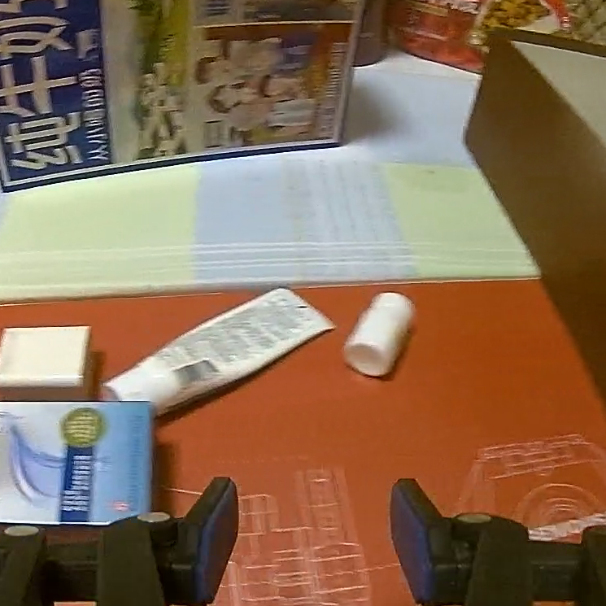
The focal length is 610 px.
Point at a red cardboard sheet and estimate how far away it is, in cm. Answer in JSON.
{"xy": [496, 397], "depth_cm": 34.7}
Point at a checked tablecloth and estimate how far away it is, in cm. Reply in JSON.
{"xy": [252, 226], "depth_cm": 41.4}
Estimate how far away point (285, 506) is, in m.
0.29
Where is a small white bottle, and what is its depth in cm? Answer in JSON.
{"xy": [380, 333], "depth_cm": 33.6}
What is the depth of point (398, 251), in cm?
41.3
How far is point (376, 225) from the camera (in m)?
0.43
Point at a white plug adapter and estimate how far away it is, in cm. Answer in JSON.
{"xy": [45, 360], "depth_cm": 29.8}
